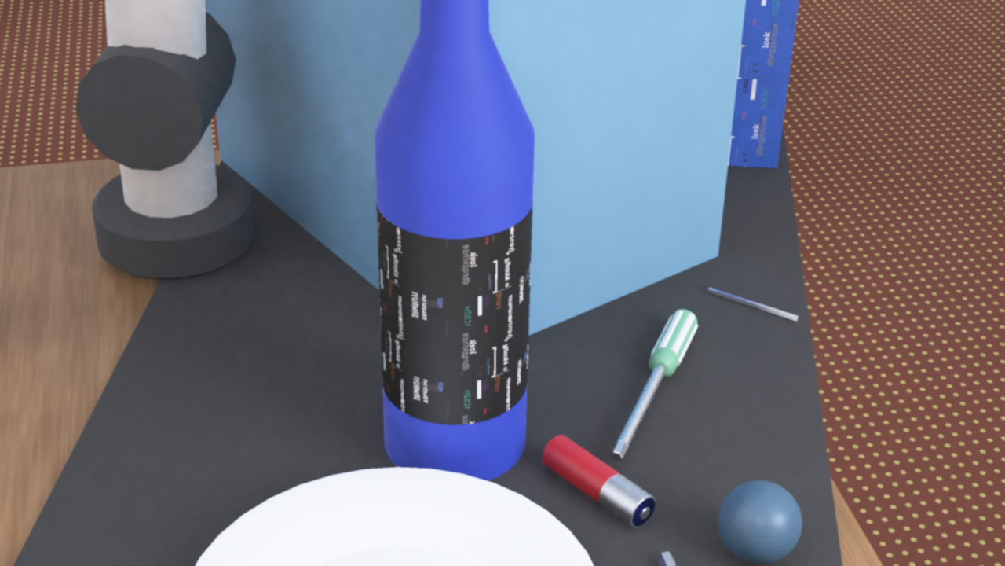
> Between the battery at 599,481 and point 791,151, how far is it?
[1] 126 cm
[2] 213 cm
2
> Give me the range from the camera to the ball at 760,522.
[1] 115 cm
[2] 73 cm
2
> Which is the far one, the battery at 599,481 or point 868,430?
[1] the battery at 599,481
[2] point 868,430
2
